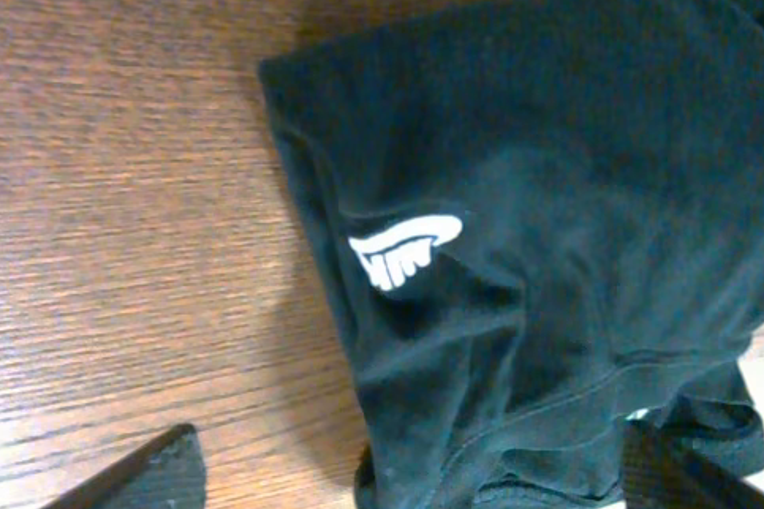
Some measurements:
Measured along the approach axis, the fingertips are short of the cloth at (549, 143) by 1.9 inches.
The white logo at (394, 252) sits 1.8 inches from the gripper's fingertips.
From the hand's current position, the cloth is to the right.
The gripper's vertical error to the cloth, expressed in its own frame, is 1.8 inches up.
